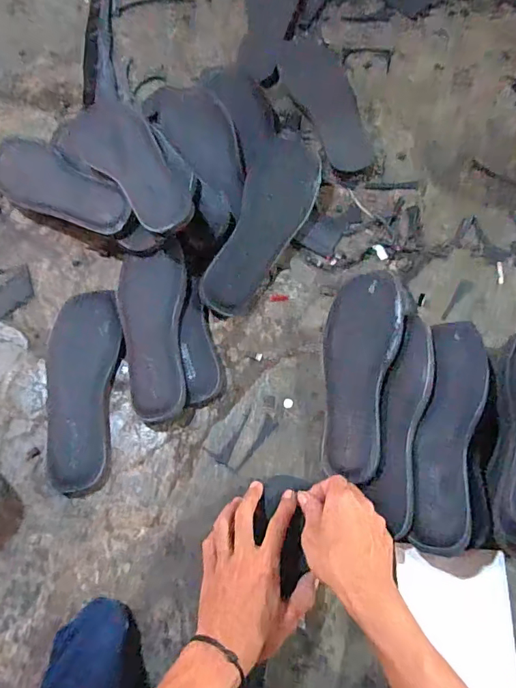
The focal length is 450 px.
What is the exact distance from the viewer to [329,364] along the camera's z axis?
53.1cm

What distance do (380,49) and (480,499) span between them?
2.268ft

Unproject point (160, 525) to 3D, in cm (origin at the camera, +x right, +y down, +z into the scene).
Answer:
(-10.7, 20.1, 50.1)

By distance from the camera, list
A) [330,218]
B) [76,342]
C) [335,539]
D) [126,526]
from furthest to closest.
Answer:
[330,218]
[76,342]
[126,526]
[335,539]

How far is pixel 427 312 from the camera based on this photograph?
1.907 feet

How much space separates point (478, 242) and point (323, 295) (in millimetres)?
224

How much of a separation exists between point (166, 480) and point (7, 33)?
2.620 feet

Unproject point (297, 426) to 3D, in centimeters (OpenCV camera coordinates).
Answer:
(4.6, 9.7, 53.5)

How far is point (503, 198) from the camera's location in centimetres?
63.7

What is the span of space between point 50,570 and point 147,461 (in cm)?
14.8

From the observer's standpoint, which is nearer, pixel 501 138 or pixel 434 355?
pixel 434 355

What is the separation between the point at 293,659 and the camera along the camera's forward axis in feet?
1.497

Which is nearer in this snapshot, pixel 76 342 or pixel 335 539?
pixel 335 539

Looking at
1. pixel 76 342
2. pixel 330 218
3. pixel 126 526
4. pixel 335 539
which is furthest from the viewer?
pixel 330 218

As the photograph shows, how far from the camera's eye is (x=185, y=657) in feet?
1.227

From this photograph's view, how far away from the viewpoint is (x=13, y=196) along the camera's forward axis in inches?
26.34

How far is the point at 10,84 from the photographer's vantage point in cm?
74.9

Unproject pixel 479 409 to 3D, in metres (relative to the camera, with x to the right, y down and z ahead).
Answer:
(0.230, 0.068, 0.471)

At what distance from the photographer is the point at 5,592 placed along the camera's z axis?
1.600 feet

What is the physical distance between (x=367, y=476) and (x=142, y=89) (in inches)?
26.43

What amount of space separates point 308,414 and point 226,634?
0.790ft

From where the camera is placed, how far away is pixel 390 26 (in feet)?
2.440

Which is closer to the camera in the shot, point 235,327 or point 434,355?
point 434,355
